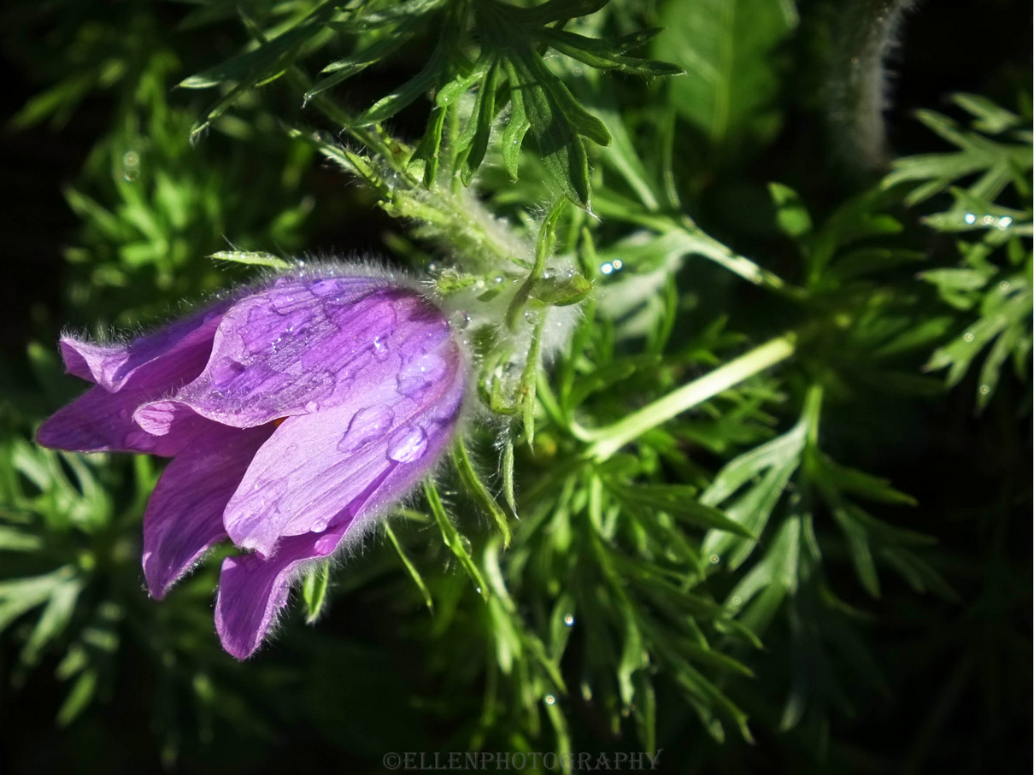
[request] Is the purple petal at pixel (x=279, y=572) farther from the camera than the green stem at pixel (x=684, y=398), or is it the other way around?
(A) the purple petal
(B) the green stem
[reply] B
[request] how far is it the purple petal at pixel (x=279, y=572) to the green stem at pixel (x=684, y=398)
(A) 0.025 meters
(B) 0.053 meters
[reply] B
